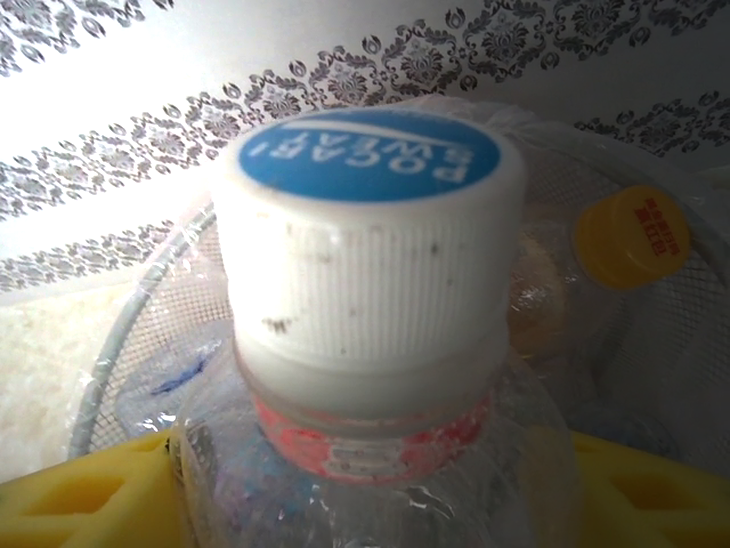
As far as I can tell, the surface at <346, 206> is 5.4 cm from the camera.
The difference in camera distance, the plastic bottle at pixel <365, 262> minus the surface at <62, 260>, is -54.6 cm.
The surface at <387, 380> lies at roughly 6.2 cm from the camera.
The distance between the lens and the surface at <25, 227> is 53.0 cm.
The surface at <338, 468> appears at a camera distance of 6.8 cm.
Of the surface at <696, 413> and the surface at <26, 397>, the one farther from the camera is the surface at <26, 397>.
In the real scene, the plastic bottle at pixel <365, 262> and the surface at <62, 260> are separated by 68.3 cm, point to point.
